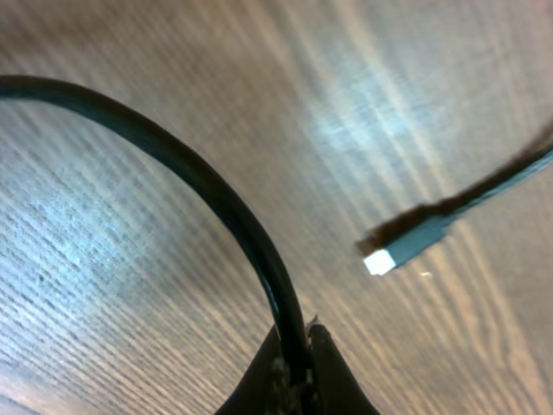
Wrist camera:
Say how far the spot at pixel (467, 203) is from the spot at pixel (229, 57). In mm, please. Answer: 93 mm
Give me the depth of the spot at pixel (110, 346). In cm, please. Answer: 14.0 cm
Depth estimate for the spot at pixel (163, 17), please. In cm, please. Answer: 9.8 cm
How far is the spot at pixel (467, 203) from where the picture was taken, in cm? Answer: 12.8 cm
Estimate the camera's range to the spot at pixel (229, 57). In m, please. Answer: 0.103 m
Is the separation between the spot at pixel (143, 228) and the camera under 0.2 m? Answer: yes
